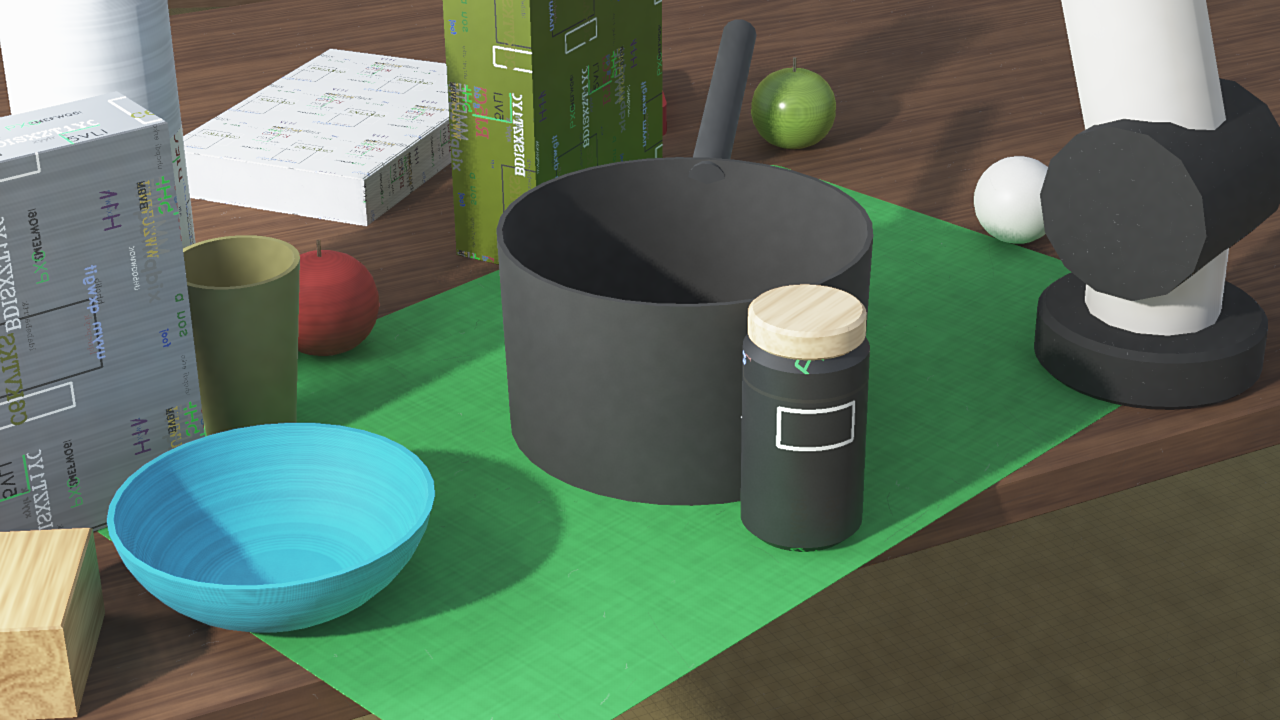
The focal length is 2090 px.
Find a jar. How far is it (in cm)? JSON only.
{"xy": [804, 417], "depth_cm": 99.4}
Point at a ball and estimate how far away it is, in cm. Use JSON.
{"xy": [1011, 199], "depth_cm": 133.5}
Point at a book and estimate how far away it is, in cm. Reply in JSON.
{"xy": [328, 139], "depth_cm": 145.8}
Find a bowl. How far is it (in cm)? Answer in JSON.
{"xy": [272, 523], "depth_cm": 104.6}
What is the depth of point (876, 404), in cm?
117.2
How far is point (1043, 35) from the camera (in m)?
1.76
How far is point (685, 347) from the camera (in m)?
1.03
